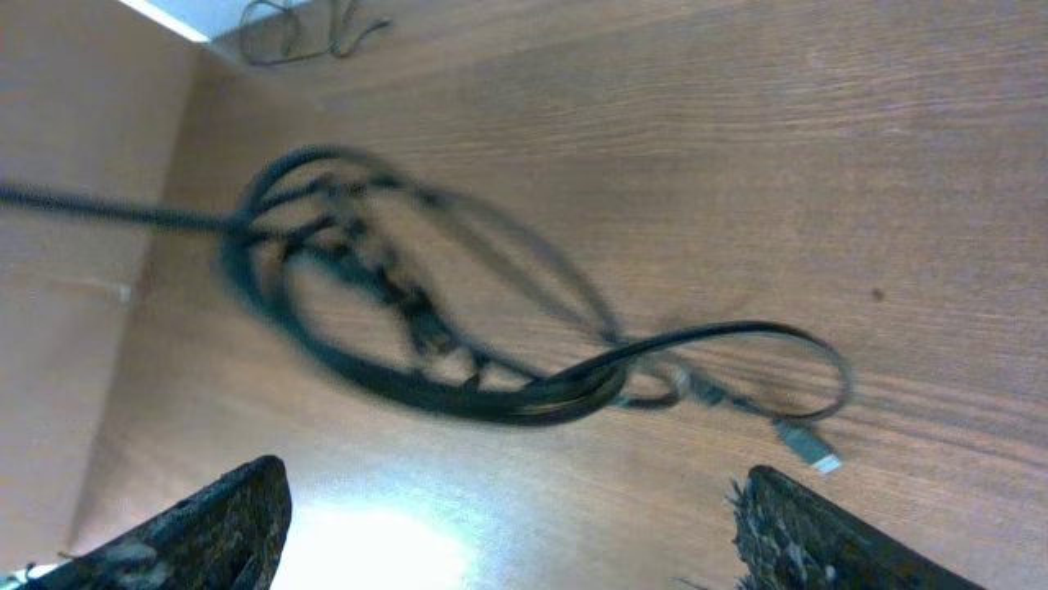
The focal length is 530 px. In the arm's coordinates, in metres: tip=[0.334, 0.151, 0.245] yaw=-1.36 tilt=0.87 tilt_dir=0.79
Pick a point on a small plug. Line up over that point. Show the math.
Small plug: pixel (798, 436)
Where the gripper would land: (762, 455)
Error right in the image ~ 0.020 m
Error up in the image ~ 0.010 m
Image right, in the arm's axes = (cos(yaw), sin(yaw)) = (cos(-1.36), sin(-1.36)) = (0.209, -0.978)
Image up, in the arm's axes = (-sin(yaw), cos(yaw)) = (0.978, 0.209)
Move = error right * image right + error up * image up = 0.020 * (0.209, -0.978) + 0.010 * (0.978, 0.209) = (0.014, -0.017) m
Goal = tip + move = (0.334, 0.151) + (0.014, -0.017) = (0.348, 0.134) m
Distance to move = sqrt(0.014**2 + (-0.017)**2) = 0.022 m
Lined up to begin with (within 0.02 m)? 0.022 >= 0.02, so no
